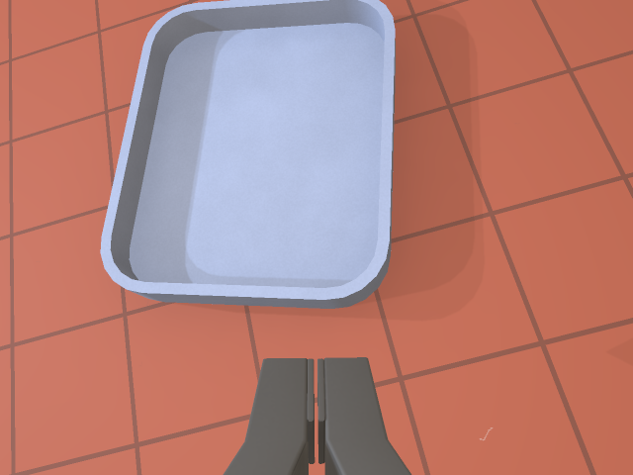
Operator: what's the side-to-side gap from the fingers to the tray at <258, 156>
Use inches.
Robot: 0.9 inches left.
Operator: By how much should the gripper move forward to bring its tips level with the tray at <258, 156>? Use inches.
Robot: 4.1 inches.
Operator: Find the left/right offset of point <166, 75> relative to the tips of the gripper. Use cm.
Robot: 6.4 centimeters left.
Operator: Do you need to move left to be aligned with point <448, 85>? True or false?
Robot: False.
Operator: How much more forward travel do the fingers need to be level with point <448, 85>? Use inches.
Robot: 4.7 inches.
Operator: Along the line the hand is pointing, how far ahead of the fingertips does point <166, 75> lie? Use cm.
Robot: 14.5 centimeters.
